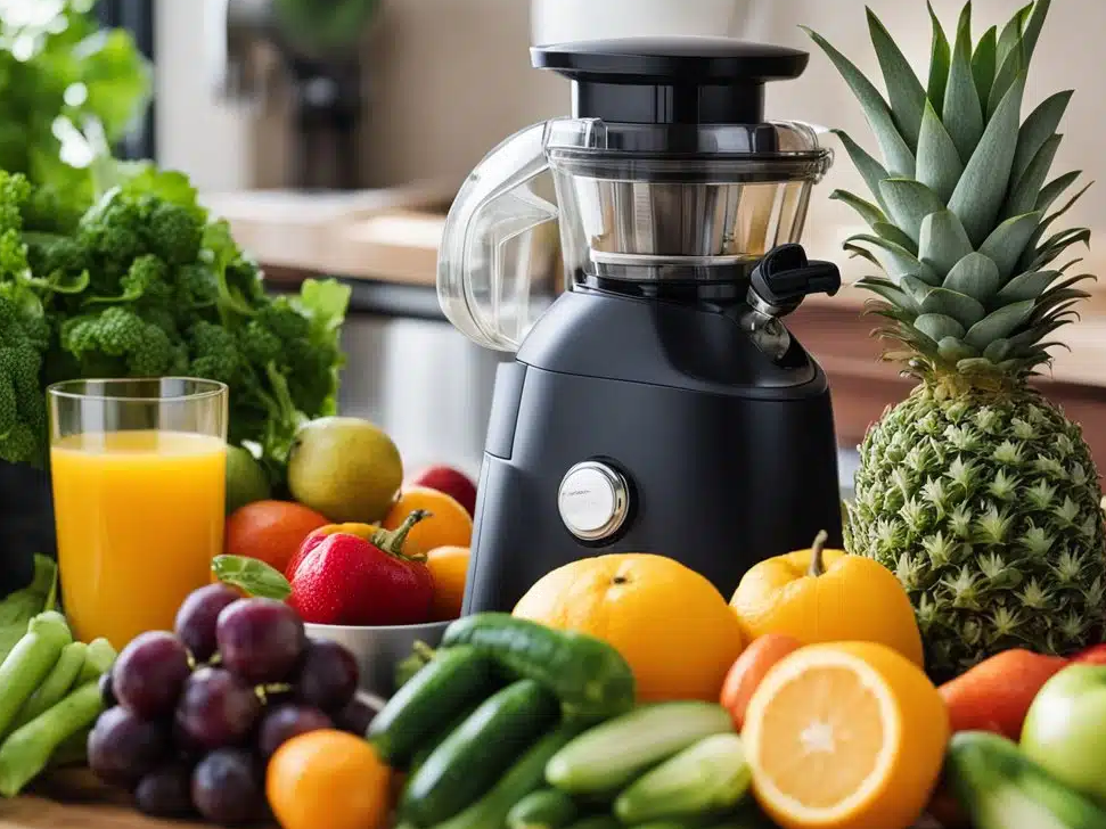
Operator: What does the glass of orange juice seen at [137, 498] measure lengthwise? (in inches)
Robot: 4.9 in
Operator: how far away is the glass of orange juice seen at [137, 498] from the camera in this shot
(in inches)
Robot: 46.9 in
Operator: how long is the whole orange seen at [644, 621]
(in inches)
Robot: 3.2 in
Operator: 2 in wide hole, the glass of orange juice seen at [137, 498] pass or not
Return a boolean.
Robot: False
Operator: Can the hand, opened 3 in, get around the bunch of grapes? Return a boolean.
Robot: False
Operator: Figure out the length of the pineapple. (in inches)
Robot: 11.1 in
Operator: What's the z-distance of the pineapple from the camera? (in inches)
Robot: 44.8 in
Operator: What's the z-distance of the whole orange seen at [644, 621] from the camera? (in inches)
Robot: 39.7 in
